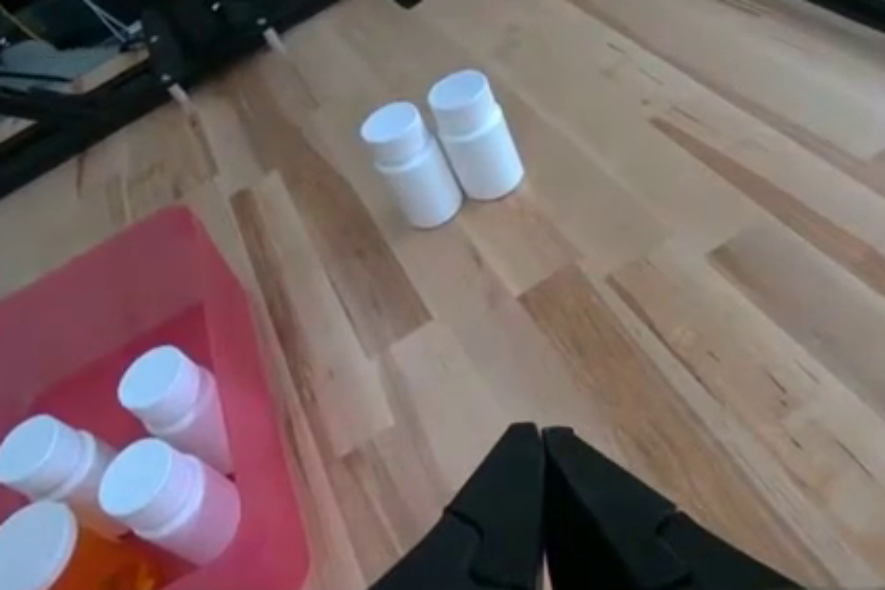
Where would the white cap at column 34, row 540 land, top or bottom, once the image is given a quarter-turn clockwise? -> top
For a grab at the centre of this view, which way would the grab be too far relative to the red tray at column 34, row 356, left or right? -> right
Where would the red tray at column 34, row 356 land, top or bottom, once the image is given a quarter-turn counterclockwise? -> bottom
